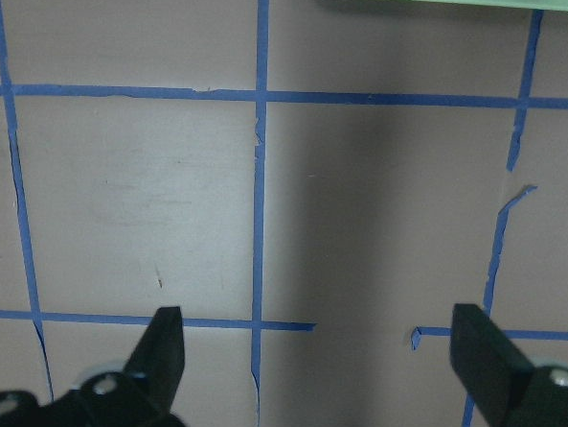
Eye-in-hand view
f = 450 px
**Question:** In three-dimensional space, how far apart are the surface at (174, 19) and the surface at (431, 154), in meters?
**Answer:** 0.265 meters

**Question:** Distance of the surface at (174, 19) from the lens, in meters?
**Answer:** 0.394 meters

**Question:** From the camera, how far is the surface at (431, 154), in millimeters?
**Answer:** 424 millimeters

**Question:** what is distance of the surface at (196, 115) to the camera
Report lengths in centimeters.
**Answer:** 41.7 centimeters

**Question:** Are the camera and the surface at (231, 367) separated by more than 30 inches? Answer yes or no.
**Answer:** no

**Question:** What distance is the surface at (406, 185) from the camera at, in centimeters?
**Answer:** 43.4 centimeters

